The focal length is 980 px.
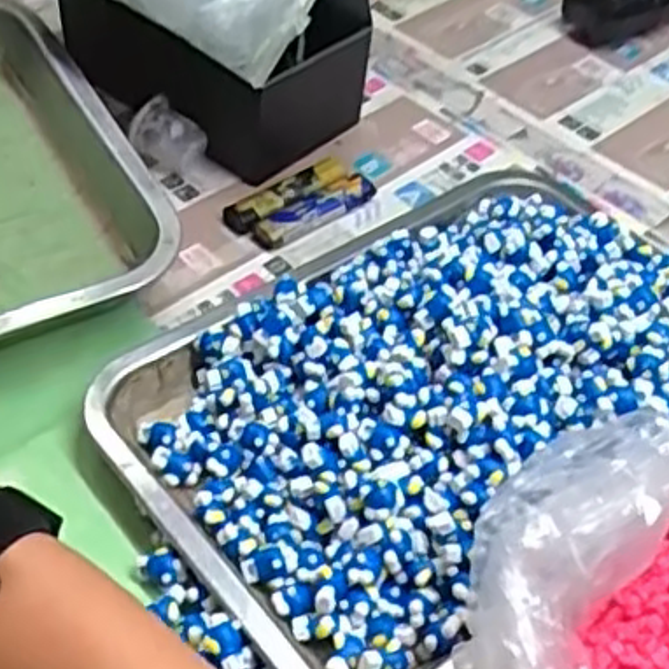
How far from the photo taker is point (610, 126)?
2.140ft

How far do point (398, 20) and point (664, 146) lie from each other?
219 mm

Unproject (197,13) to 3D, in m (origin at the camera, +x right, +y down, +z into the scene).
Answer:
(-0.076, -0.177, 0.534)

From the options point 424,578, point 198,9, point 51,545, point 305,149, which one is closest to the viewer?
point 51,545

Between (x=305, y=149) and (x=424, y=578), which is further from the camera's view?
(x=305, y=149)

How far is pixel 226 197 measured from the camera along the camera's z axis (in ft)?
1.933

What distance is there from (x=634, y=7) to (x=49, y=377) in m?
0.494

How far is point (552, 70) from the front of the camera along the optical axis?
0.691 metres

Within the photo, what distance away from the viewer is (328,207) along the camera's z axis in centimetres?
56.5

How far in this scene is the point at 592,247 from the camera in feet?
1.675

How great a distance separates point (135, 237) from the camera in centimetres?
54.6

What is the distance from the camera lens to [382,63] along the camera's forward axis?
682 millimetres

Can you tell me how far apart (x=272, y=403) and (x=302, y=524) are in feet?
0.199

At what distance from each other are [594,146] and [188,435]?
348 millimetres

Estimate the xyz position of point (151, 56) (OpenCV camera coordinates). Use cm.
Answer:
(-10.8, -16.3, 56.8)

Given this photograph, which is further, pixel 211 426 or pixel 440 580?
pixel 211 426

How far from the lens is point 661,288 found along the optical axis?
1.616ft

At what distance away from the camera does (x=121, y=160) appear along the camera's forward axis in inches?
20.69

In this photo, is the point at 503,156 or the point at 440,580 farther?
the point at 503,156

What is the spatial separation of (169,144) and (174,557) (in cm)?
28.6

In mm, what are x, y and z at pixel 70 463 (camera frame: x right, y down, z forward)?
(-122, 60, 446)

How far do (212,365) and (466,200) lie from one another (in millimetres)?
188

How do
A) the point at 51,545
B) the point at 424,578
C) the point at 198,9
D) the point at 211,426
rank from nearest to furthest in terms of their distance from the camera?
the point at 51,545 < the point at 424,578 < the point at 211,426 < the point at 198,9
